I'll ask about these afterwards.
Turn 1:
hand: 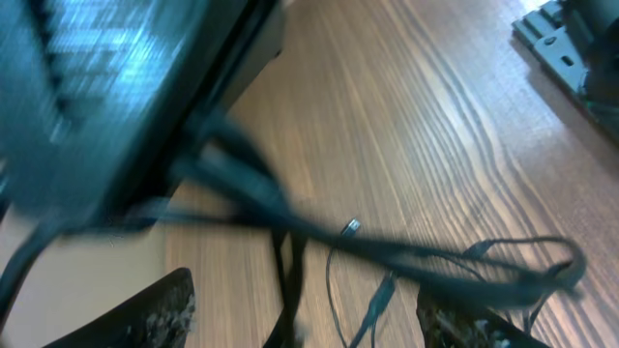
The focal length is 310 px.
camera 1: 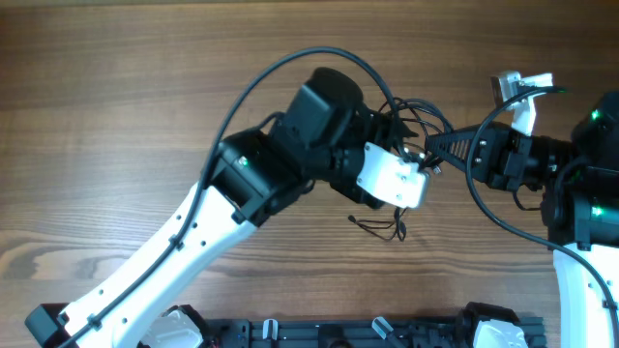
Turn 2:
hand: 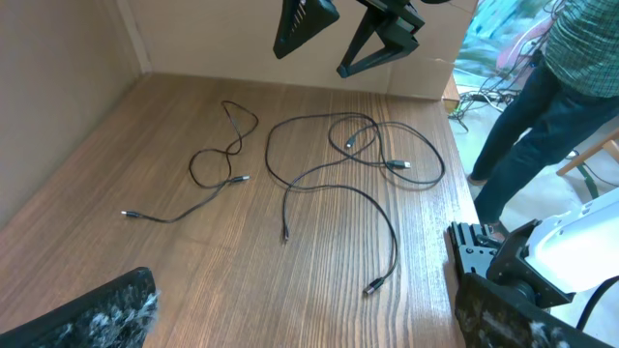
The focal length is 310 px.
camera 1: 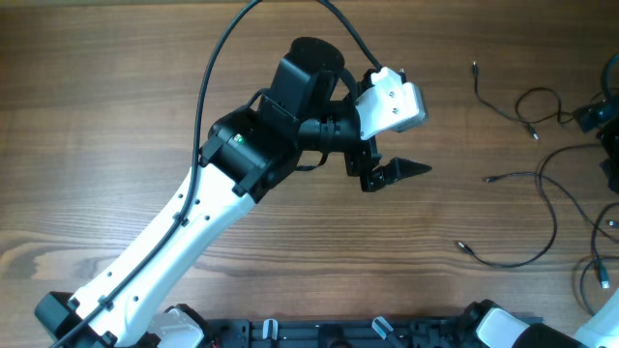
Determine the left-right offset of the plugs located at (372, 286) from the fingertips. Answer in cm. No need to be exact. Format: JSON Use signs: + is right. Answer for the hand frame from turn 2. {"right_cm": 9}
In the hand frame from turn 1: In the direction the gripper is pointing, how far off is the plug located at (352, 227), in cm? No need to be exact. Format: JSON {"result_cm": 30}
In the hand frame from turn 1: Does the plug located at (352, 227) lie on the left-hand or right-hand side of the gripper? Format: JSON {"result": "right"}
